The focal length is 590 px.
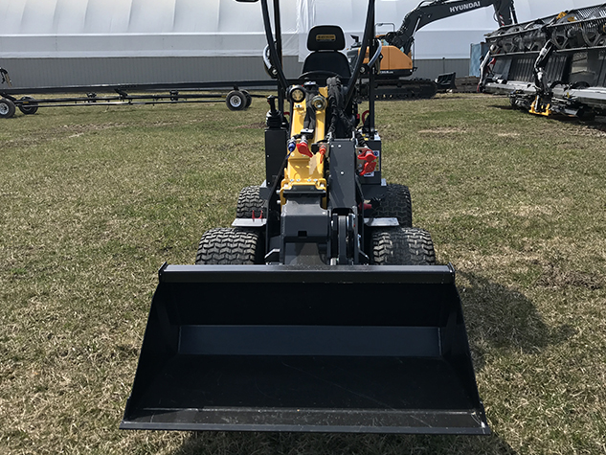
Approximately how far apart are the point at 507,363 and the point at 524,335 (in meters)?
0.39

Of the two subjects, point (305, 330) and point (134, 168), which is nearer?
point (305, 330)

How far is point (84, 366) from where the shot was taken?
3360 mm

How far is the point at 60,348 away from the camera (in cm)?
355

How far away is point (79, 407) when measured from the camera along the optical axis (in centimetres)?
297

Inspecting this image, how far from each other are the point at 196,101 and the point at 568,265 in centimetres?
1897

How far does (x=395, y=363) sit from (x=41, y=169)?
8.19 m

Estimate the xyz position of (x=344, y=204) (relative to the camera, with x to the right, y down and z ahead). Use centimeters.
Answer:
(25, -14, 359)

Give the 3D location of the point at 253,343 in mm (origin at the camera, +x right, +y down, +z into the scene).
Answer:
(-246, 572, 2923)

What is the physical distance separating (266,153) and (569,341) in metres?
2.57

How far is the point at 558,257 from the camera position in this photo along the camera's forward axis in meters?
4.84

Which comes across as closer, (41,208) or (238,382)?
(238,382)

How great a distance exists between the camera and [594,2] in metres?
32.0

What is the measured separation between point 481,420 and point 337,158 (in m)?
1.90

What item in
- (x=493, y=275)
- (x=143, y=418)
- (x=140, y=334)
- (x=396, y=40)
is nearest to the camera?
(x=143, y=418)

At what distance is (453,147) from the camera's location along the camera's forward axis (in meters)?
10.3

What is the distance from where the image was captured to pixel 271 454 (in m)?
2.57

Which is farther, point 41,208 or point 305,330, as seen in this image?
point 41,208

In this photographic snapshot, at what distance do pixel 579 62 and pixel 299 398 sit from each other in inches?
536

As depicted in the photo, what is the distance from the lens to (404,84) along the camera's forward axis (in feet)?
76.3

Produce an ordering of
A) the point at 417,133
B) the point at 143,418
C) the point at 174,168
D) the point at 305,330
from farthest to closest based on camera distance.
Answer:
1. the point at 417,133
2. the point at 174,168
3. the point at 305,330
4. the point at 143,418

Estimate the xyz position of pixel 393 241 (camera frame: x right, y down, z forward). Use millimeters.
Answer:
(550, 87, 3569)

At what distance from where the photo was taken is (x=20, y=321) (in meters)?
3.93
